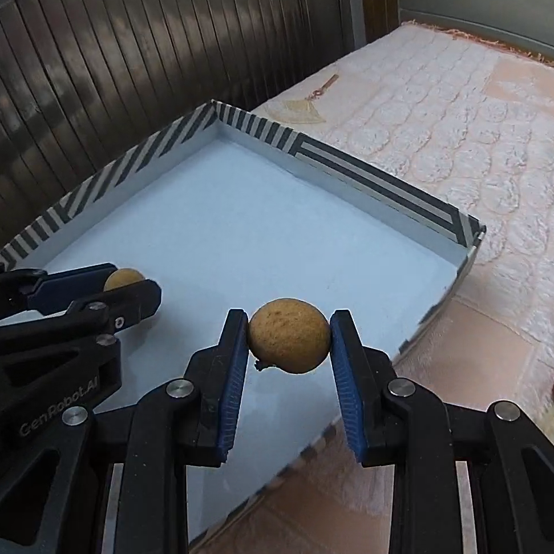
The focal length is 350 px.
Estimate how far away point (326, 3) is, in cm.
50.8
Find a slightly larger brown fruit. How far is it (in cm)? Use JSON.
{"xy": [290, 342], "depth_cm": 10.7}
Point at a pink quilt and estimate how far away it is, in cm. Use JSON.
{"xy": [537, 181], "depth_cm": 20.5}
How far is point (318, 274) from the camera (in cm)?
18.6
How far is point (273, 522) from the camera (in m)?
0.107
